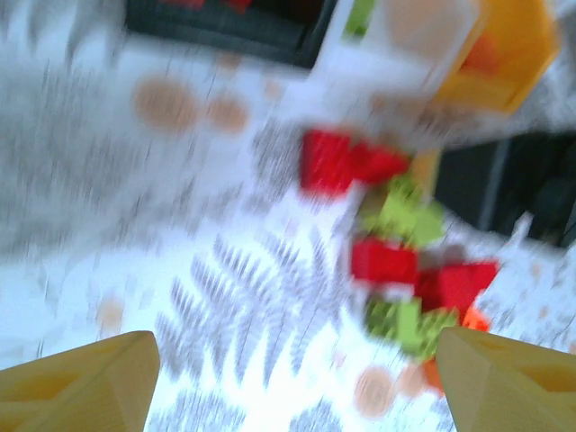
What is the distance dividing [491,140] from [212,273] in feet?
0.58

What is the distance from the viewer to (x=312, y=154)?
25.1 cm

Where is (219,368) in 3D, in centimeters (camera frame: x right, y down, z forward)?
(-4.4, 9.3, 21.3)

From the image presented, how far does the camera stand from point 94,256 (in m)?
0.19

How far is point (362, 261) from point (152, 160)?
15.9 centimetres

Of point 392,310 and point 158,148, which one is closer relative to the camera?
point 158,148

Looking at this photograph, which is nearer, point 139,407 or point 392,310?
point 139,407

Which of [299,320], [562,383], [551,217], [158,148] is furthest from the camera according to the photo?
[299,320]

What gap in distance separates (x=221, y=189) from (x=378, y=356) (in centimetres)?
17.3

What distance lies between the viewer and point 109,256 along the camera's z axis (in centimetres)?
19.6

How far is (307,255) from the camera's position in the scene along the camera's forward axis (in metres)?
0.25

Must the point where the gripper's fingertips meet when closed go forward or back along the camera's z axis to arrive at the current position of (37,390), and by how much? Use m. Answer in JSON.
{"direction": "back", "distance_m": 0.023}

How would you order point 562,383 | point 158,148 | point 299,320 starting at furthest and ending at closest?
point 299,320
point 158,148
point 562,383

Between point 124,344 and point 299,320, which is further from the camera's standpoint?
point 299,320

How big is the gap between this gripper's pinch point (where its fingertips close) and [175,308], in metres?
0.14

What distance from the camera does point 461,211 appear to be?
0.659ft

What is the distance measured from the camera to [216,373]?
8.35 inches

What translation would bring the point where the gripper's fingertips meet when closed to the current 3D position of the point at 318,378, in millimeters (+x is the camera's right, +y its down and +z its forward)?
(17, 78, 149)

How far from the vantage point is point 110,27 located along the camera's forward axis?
21.6cm

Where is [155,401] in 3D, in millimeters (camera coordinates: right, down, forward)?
(-76, 104, 194)

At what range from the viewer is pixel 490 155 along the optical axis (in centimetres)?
18.2

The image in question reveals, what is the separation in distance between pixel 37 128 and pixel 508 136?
0.25 metres

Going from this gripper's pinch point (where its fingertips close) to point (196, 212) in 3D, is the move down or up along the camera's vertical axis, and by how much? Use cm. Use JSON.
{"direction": "up", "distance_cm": 3.7}

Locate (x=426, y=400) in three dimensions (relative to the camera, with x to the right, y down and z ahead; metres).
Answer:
(0.110, 0.150, 0.284)

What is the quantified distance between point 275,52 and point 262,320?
177 millimetres

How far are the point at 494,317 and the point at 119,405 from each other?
1.179 ft

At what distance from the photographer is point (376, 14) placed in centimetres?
32.9
